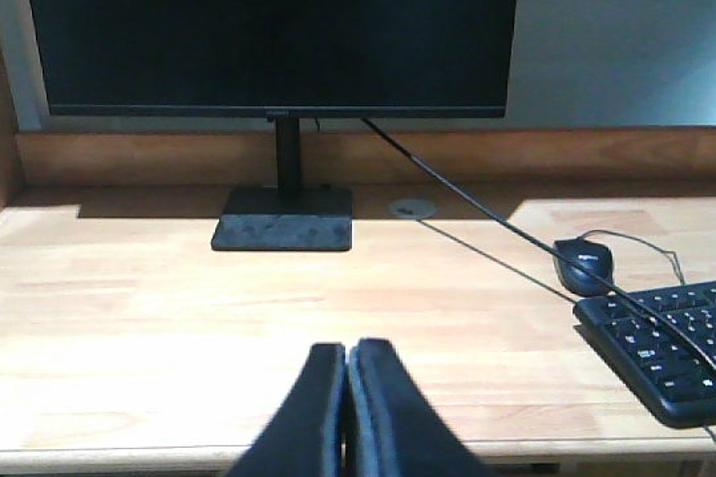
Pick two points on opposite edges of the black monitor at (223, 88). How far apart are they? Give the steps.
Physical size ~ 53.4 cm
Edges: (45, 88), (506, 88)
Size in pixels = 506 - 45 = 461 px
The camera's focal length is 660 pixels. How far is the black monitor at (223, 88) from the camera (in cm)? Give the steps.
Depth = focal length * physical size / size in pixels = 660 * 53.4 / 461 = 76.5 cm
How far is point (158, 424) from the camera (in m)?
0.547
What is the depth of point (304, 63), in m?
0.760
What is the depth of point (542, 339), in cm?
65.4
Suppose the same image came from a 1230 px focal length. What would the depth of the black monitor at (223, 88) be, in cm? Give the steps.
Depth = focal length * physical size / size in pixels = 1230 * 53.4 / 461 = 142.5 cm
